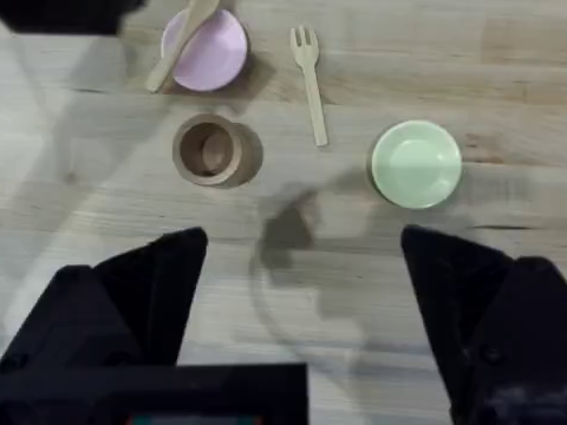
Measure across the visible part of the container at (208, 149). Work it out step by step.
True span: about 5.7 cm
Opposite edges: (213, 187), (220, 116)
Apparent span = sqrt((220 - 213)^2 + (187 - 116)^2) = 71 px
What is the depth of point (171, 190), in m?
0.406
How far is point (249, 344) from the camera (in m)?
0.403
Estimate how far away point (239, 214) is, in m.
0.404
